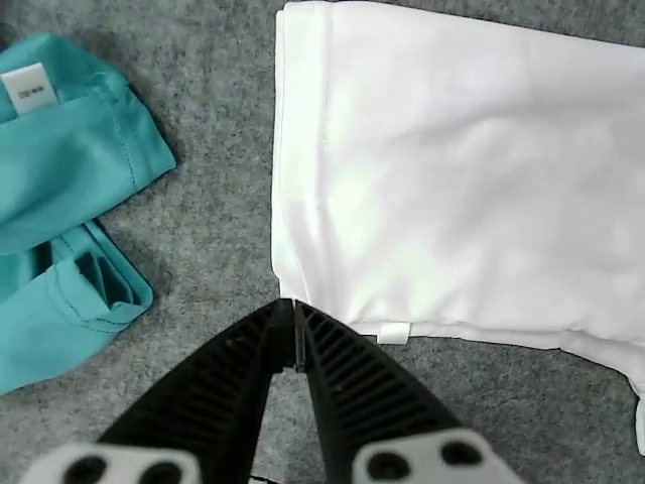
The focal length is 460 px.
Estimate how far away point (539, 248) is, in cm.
20.8
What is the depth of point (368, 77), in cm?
19.6
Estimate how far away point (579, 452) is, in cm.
23.9
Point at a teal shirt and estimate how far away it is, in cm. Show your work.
Pixel: (60, 202)
Endpoints: (88, 52), (88, 358)
Size in the image = 358 - 52 = 306 px
Actual size ≈ 13.1 cm
Distance from the camera = focal length * actual size / size in the image = 460 * 13.1 / 306 = 19.7 cm
